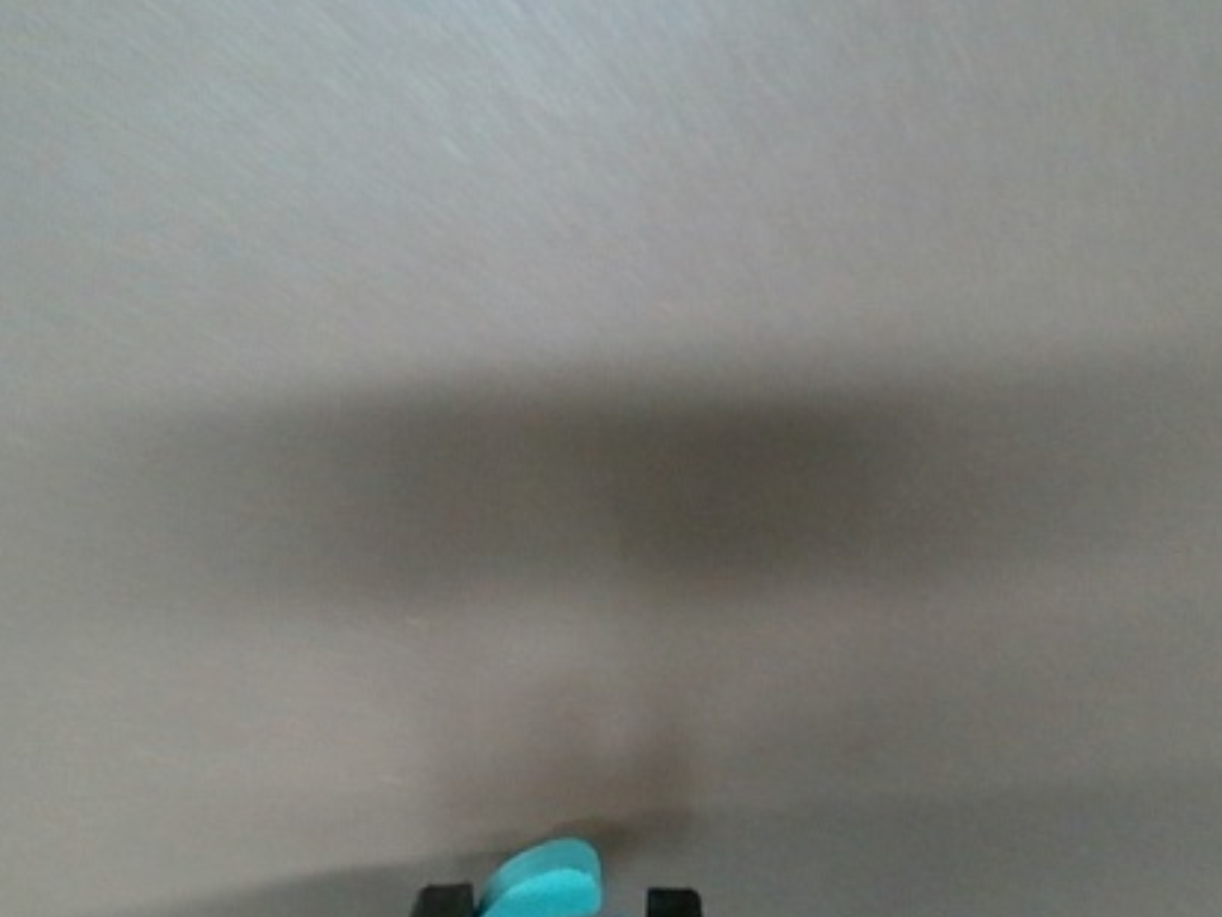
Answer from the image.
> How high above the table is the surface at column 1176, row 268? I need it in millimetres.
0 millimeters
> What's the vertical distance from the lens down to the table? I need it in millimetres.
151 millimeters
